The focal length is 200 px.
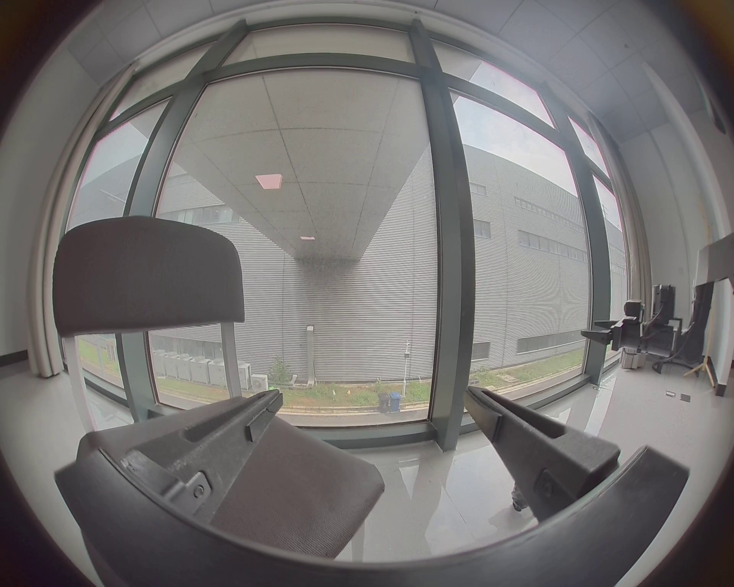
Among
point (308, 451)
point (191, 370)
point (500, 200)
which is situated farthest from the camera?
point (500, 200)

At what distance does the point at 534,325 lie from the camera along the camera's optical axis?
90.0 cm

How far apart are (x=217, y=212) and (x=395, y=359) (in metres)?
1.051

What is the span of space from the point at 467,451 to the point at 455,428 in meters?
0.137

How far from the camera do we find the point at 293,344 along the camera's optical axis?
29.58 inches

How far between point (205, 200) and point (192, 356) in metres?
0.737

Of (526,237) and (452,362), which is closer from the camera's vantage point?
(452,362)

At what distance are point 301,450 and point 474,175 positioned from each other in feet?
4.052

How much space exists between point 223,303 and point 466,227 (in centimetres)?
81.3

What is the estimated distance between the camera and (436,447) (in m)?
0.702

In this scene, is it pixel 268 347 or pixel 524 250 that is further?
pixel 524 250

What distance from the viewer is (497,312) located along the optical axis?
0.867m

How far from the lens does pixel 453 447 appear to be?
0.677m

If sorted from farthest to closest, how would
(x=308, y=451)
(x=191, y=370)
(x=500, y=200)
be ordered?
(x=500, y=200) → (x=191, y=370) → (x=308, y=451)

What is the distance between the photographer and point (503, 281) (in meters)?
0.871

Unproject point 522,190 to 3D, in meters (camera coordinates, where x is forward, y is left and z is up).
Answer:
(0.896, -0.921, 0.616)

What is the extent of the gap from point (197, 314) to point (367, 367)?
644mm

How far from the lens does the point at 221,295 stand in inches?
14.26

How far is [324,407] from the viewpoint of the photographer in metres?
0.771

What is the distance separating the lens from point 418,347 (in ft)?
2.700

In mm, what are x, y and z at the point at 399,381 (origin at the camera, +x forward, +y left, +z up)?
(813, -138, -383)

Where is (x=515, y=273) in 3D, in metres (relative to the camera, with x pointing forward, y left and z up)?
(0.882, -0.774, 0.105)

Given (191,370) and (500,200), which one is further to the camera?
(500,200)
